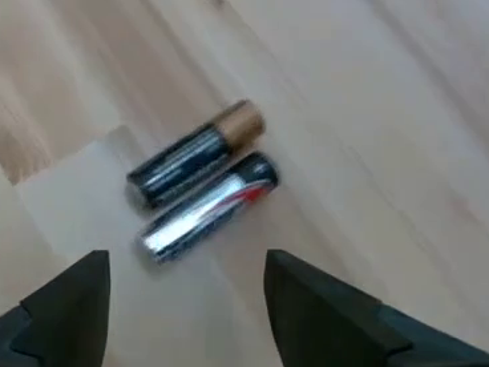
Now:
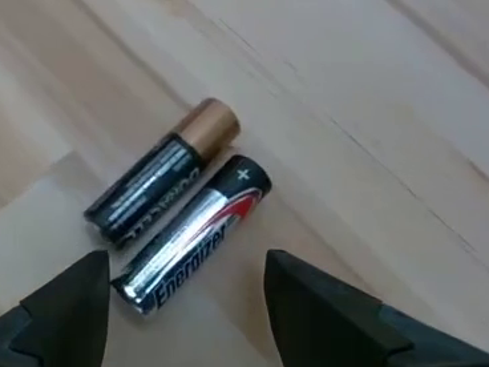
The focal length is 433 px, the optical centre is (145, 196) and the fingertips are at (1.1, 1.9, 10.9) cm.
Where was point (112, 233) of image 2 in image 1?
[149, 193]
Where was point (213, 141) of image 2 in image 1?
[241, 135]
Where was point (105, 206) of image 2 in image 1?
[147, 171]
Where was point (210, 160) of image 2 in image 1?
[237, 149]
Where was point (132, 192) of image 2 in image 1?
[170, 163]
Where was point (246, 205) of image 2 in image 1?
[257, 193]
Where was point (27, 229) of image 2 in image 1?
[77, 181]
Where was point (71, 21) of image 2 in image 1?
[138, 18]
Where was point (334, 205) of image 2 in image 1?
[329, 204]
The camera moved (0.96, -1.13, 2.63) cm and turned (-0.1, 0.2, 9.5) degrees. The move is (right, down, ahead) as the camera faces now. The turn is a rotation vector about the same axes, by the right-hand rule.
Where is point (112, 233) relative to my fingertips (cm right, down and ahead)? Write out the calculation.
Match in image 1: (149, 193)
Lens distortion: small
Corrected for the turn = (149, 193) rotated by (0.1, -0.2, -9.5) degrees = (147, 192)
Parallax in y = 192 - 233 = -41 px
Pixels from centre = 192 - 196 = -4 px
Depth = (focal length * move down - pixels from centre * move ahead) / parallax = (433 * (-1.13) - (-4) * 2.63) / (-41) = (-489.29 - (-10.52)) / (-41) = -478.77 / (-41) = 11.7 cm
Right of the camera = (x - centre x) * depth / focal length = (112 - 145) * 11.7 / 433 = -0.9 cm
Down from the camera = (y - centre y) * depth / focal length = (233 - 196) * 11.7 / 433 = 1.0 cm
From the fingertips = (right, down, depth) - fingertips = (-0.9, 1.0, 11.7) - (1.1, 1.9, 10.9) = (-2.0, -0.9, 0.8) cm
Between the fingers? maybe
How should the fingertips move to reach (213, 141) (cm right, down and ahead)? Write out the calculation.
Match in image 1: (241, 135)
Lens distortion: small
Corrected for the turn = (241, 135) rotated by (0.1, -0.2, -9.5) degrees = (228, 119)
Parallax in y = 119 - 141 = -22 px
Pixels from centre = 119 - 196 = -77 px
Depth = (focal length * move down - pixels from centre * move ahead) / parallax = (433 * (-1.13) - (-77) * 2.63) / (-22) = (-489.29 - (-202.51)) / (-22) = -286.78 / (-22) = 13.0 cm
Right of the camera = (x - centre x) * depth / focal length = (213 - 145) * 13.0 / 433 = 2.0 cm
Down from the camera = (y - centre y) * depth / focal length = (141 - 196) * 13.0 / 433 = -1.7 cm
From the fingertips = (right, down, depth) - fingertips = (2.0, -1.7, 13.0) - (1.1, 1.9, 10.9) = (0.9, -3.6, 2.1) cm
Between the fingers? no
